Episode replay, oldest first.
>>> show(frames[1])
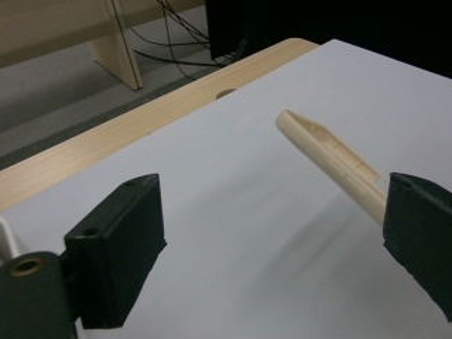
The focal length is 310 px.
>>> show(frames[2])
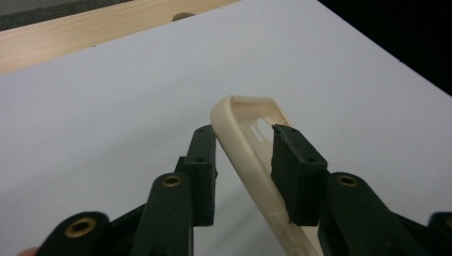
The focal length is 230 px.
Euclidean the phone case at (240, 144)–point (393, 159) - 10.7 in
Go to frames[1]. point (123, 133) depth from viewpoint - 17.4 in
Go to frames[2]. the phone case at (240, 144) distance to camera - 3.5 in
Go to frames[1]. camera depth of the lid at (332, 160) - 6.9 in
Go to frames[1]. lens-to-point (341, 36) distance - 45.1 in
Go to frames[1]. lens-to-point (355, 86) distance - 17.4 in
